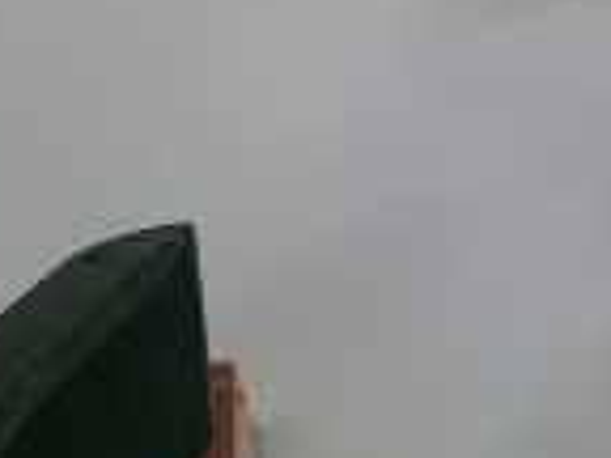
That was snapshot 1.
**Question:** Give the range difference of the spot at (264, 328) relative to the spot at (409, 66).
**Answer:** -5.2 centimetres.

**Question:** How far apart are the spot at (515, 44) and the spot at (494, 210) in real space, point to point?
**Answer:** 6.4 centimetres.

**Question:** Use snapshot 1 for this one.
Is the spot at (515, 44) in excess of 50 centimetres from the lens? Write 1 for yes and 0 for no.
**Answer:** 0

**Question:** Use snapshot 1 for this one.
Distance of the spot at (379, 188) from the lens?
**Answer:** 22.5 centimetres.

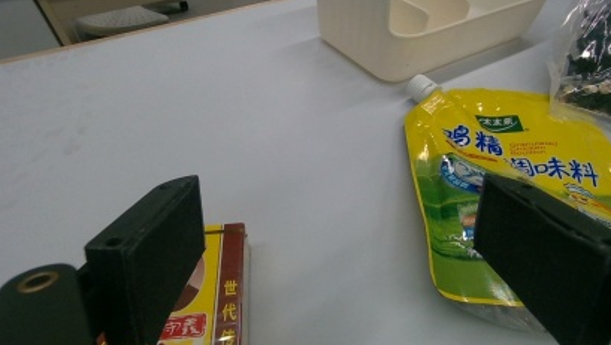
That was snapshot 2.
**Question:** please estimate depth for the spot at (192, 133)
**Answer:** 25.5 centimetres.

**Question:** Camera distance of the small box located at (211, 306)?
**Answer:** 14.0 centimetres.

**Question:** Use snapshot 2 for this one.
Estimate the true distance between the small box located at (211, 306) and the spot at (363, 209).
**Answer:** 10.6 centimetres.

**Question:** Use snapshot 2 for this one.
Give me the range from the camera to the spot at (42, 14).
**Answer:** 105.3 centimetres.

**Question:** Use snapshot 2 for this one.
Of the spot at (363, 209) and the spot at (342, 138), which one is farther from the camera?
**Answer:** The spot at (342, 138).

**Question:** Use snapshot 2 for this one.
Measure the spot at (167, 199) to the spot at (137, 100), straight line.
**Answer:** 24.9 centimetres.

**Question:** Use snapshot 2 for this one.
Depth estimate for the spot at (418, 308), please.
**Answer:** 16.2 centimetres.

